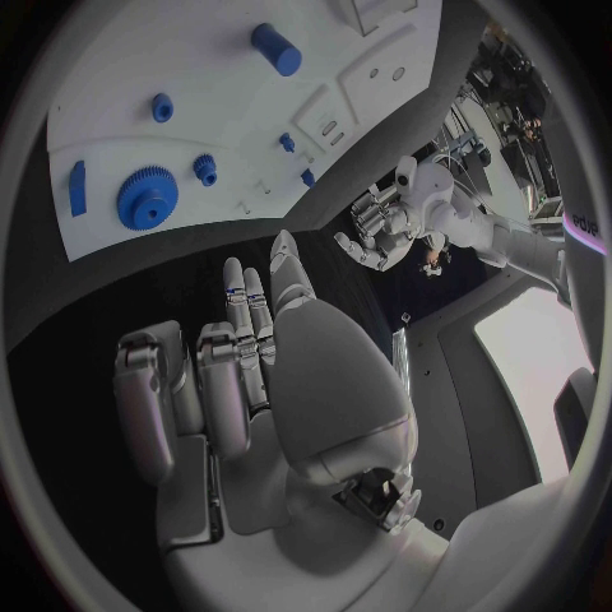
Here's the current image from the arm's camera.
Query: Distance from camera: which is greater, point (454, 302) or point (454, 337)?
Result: Point (454, 302).
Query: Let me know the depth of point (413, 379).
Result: 1.86 metres.
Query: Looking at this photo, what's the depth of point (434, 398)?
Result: 1.42 metres.
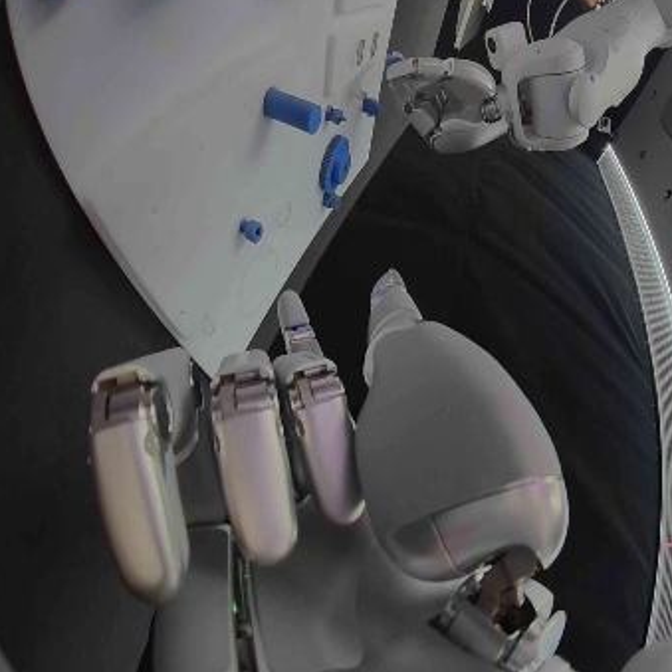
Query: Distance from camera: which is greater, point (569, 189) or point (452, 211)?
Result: Point (569, 189).
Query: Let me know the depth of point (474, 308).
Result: 0.78 metres.
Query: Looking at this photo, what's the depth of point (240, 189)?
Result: 0.17 metres.
